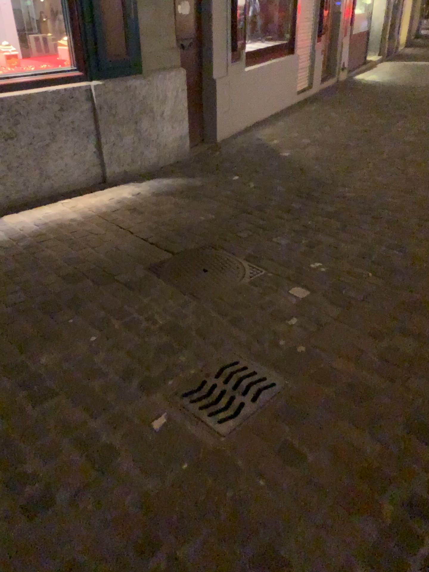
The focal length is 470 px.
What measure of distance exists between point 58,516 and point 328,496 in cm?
81

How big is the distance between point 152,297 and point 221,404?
842 mm

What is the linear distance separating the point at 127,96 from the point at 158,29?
0.69 meters

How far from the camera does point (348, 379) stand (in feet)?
6.22

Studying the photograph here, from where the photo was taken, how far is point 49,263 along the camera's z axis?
2760mm

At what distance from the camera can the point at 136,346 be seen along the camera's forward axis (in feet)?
6.86

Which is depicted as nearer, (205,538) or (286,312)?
(205,538)

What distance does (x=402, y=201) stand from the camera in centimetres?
368

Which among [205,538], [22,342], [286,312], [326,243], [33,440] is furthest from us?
[326,243]

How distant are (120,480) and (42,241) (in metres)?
1.97

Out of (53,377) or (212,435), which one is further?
(53,377)

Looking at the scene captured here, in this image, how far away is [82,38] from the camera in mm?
3455

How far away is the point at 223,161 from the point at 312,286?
7.78 ft

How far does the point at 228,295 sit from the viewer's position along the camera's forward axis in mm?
2486

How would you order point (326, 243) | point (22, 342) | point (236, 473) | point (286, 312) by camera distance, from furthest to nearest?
point (326, 243), point (286, 312), point (22, 342), point (236, 473)

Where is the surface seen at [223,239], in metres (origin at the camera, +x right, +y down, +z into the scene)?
(0.07, -0.27, 3.07)

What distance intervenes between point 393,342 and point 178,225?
1.69 meters

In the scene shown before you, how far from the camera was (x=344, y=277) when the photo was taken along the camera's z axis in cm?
265

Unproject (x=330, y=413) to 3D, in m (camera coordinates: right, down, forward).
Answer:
(0.43, 0.50, 1.73)

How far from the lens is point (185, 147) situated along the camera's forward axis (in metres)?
4.75

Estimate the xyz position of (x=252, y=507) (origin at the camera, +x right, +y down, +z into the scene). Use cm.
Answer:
(12, 68, 139)

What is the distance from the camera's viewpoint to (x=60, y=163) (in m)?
3.63

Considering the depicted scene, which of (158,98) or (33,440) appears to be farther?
(158,98)
